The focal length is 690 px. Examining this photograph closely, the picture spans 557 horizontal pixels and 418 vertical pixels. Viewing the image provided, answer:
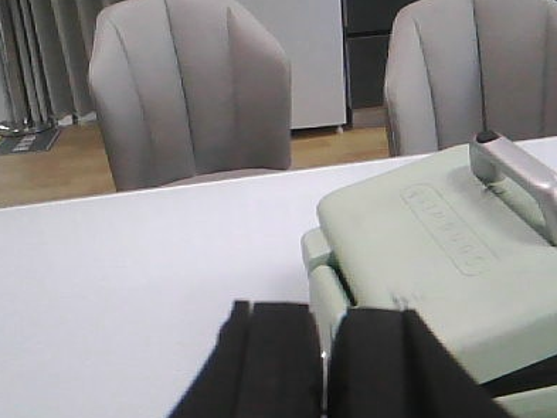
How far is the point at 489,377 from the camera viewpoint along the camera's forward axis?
1.339ft

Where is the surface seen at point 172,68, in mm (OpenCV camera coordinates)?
(-263, -349, 1748)

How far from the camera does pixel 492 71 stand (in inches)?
56.53

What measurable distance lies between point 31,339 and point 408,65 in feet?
3.143

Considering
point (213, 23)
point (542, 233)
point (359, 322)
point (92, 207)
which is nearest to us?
point (359, 322)

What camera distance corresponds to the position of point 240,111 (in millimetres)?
1783

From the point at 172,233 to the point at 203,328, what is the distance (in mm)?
210

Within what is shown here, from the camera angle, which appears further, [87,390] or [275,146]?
[275,146]

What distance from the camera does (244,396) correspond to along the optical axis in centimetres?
8.8

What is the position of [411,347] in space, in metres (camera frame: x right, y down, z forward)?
(0.019, 0.020, 0.100)

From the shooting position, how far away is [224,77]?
5.786ft

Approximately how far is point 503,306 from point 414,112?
998 mm

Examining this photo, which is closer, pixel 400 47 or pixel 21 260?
pixel 21 260

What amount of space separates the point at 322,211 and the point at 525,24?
1021 mm

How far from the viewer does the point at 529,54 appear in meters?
1.407

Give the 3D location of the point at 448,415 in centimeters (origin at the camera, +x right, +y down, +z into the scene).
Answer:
(1.9, 2.3, 7.8)

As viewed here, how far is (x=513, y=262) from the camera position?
0.440 meters

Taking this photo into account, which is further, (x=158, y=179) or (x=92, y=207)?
(x=158, y=179)

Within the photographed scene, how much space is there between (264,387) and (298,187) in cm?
82.1

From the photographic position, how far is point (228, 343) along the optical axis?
10.2 centimetres

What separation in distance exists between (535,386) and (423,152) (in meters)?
1.004

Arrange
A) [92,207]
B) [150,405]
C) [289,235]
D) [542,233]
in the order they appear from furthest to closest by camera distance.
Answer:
1. [92,207]
2. [289,235]
3. [150,405]
4. [542,233]

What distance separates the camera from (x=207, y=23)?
1745 mm
